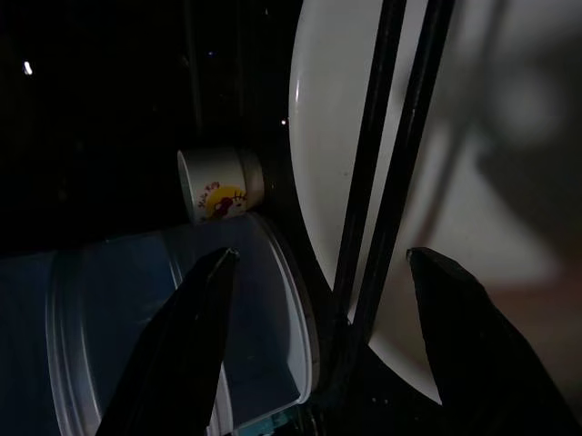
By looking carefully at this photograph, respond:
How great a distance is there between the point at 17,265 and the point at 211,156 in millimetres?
225

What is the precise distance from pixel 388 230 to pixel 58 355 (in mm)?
296

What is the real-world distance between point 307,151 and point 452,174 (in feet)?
0.216

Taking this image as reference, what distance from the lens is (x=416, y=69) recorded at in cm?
8.6

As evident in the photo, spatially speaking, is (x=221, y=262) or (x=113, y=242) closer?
(x=221, y=262)

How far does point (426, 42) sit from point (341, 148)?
0.089m

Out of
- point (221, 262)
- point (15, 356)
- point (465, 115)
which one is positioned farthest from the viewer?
point (15, 356)

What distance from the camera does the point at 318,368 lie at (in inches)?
14.10

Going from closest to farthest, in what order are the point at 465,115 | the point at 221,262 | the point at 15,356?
1. the point at 221,262
2. the point at 465,115
3. the point at 15,356

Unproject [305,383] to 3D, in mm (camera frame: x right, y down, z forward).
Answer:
(12, 172, 375)

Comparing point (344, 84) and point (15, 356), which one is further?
point (15, 356)

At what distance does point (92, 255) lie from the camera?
0.375 metres

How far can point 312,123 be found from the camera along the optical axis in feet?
0.560

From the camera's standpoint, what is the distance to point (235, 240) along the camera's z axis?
1.286ft

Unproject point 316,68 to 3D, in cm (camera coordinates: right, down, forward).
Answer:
(0.9, -6.0, 15.5)

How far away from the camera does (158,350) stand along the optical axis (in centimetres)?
7.0

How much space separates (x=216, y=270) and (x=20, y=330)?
1.179ft

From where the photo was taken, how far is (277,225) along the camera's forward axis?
40.0cm

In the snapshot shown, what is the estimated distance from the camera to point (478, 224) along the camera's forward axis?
141 millimetres

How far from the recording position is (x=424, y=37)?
82mm

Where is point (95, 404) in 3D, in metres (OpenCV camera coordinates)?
(-0.155, 0.151, 0.291)

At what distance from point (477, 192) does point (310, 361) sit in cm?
26.5

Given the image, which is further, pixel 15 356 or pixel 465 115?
pixel 15 356
